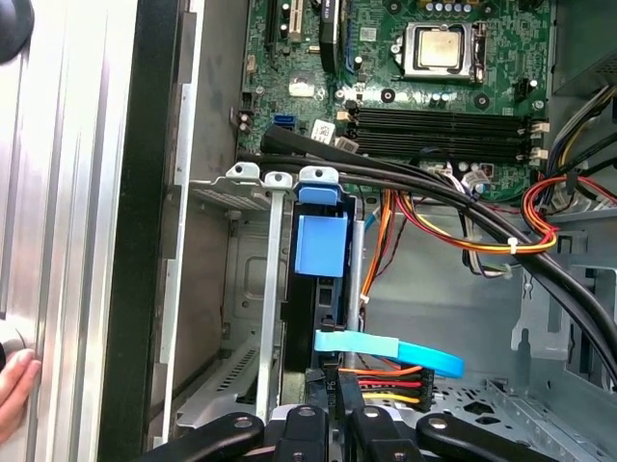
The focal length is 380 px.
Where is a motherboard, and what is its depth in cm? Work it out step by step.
Pixel: (429, 84)
Endpoints: (242, 92), (545, 101)
Apparent size = √((545 − 242)² + (101 − 92)²) = 303 px
Real size ≈ 24.8 cm
Distance from the camera = focal length × real size ÷ apparent size = 380 × 24.8 ÷ 303 = 31.1 cm
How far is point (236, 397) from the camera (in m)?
0.211
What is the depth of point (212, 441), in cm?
9.5
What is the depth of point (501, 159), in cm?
29.9
